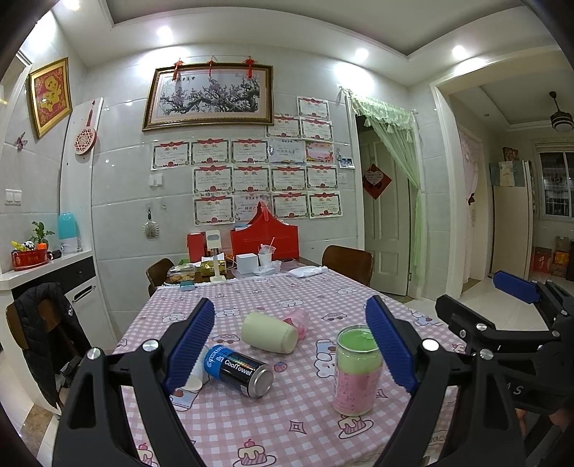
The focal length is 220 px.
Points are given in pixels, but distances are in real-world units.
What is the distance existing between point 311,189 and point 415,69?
1855 millimetres

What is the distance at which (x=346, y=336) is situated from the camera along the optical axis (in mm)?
266

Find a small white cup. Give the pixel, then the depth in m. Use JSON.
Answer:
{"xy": [195, 380], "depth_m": 0.292}

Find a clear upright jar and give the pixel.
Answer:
[357,370]

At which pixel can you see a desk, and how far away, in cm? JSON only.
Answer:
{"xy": [304, 424], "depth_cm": 23.4}

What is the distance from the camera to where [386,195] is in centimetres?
230.8

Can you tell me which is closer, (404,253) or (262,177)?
(262,177)

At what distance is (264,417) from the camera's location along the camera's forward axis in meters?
0.25

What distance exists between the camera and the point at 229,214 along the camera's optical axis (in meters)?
1.44

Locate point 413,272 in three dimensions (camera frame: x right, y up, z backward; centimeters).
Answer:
(138.9, -35.5, -216.1)

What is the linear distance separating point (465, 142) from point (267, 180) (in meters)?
2.38

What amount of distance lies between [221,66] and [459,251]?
2734 millimetres

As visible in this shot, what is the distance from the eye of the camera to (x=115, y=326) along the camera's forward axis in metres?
1.21

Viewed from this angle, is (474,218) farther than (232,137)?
Yes

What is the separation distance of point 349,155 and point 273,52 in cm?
114.5

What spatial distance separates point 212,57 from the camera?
123.8 centimetres

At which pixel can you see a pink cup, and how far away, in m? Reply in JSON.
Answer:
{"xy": [300, 321], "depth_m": 0.468}

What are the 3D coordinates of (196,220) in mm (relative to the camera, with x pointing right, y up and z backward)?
(-605, 129, -1370)

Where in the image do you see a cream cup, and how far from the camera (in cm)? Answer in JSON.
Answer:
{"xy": [269, 332], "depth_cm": 41.4}

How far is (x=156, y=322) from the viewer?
537mm

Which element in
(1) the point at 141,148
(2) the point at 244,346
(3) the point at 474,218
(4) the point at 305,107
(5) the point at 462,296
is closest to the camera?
(2) the point at 244,346

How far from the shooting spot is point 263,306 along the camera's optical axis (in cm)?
67.7

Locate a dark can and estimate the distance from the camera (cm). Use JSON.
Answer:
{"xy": [238, 370], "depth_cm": 29.4}
